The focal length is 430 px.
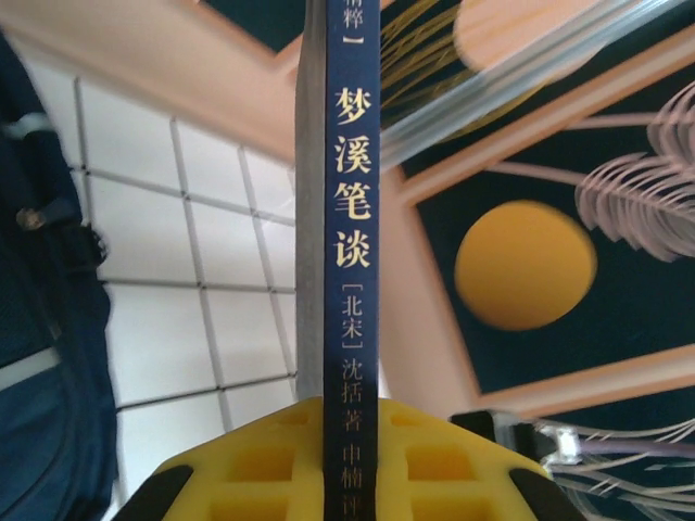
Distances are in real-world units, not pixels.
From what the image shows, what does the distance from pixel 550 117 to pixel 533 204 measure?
0.123 metres

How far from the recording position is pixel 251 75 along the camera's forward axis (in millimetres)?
497

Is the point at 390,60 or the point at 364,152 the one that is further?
the point at 390,60

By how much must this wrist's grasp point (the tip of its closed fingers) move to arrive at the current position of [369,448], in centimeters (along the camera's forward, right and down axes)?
(-2.7, 0.2, -0.5)

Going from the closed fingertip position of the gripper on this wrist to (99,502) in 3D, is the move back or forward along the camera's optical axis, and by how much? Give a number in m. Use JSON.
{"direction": "forward", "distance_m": 0.154}

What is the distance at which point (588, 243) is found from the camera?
55.6cm

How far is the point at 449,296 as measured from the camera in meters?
0.646

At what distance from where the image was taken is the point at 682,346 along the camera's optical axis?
0.492m

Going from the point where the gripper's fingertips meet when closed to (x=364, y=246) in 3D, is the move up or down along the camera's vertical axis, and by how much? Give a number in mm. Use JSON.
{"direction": "up", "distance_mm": 37}

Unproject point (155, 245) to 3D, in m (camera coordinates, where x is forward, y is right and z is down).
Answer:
(0.393, -0.174, -0.016)

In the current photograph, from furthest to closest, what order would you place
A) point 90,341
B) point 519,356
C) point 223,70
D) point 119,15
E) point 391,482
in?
point 519,356 > point 223,70 > point 119,15 > point 90,341 > point 391,482

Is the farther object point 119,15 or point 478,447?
point 119,15

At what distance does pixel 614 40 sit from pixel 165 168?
584 millimetres

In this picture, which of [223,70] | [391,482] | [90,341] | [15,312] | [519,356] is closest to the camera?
[391,482]

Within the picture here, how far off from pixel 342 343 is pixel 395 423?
0.023 m

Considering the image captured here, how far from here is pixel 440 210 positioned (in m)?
0.669

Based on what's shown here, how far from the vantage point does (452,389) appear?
2.047ft

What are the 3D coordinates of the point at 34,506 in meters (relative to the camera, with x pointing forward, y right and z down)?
(0.205, -0.150, 0.117)

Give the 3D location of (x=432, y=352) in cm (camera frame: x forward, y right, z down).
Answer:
(64.6, 13.1, 13.4)

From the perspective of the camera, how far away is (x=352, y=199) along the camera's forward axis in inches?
2.64

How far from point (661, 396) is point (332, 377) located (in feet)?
1.925

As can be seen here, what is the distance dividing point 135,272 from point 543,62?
0.583 meters

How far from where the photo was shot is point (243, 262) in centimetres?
48.1

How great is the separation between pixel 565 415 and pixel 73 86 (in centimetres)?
65.9

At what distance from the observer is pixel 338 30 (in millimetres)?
68

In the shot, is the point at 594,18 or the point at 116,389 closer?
the point at 116,389

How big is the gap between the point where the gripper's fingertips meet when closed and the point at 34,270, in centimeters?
24.5
